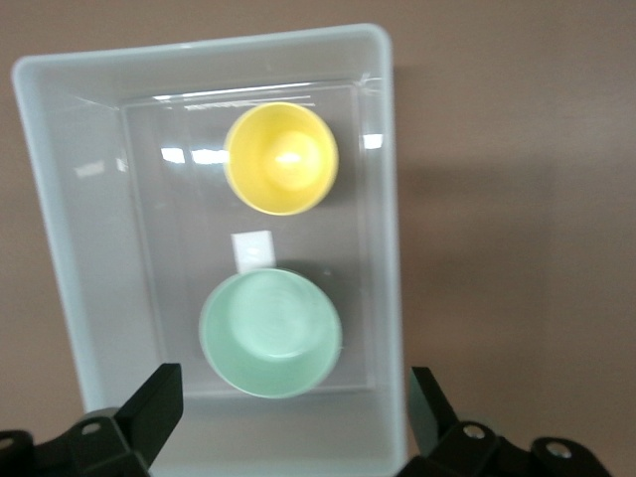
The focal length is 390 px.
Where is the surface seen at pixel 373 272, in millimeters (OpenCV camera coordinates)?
(50, 29, 367)

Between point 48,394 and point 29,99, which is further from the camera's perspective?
point 48,394

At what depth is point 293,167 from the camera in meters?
0.348

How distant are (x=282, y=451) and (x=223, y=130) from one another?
28.3cm

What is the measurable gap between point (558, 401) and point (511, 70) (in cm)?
32.3

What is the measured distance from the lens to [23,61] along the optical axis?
0.244 meters

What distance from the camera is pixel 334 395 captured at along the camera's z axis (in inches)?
15.36

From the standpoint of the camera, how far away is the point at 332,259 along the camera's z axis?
36.7 cm

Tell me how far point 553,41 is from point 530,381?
31.4cm

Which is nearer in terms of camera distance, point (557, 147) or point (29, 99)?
point (29, 99)

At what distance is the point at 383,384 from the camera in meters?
0.386

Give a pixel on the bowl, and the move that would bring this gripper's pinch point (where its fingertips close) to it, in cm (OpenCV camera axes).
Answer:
(270, 334), offset (-4.0, 2.9, 21.9)

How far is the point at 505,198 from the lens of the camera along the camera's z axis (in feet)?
1.140

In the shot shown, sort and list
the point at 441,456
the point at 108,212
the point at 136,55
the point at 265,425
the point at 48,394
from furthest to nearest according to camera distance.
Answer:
the point at 48,394, the point at 265,425, the point at 108,212, the point at 136,55, the point at 441,456

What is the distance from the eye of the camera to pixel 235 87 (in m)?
0.336

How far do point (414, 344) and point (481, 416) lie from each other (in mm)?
107

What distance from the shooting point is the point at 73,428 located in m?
0.104

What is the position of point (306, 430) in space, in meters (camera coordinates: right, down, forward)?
(-0.013, 0.169, 0.344)
